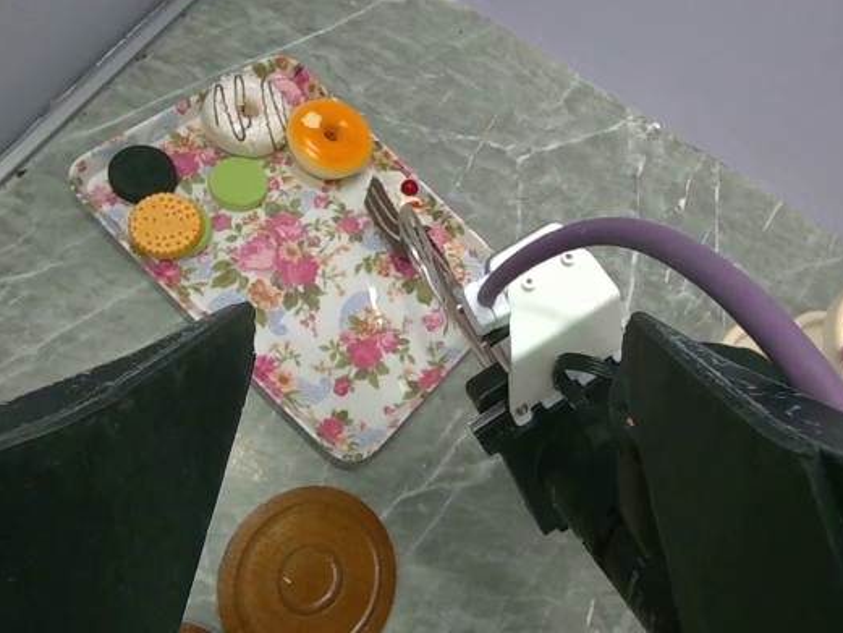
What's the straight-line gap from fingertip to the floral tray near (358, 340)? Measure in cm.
Close to 33.9 cm.
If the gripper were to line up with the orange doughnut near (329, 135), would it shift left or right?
Looks like left.
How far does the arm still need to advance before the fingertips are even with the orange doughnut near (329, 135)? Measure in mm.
About 319 mm along the axis.
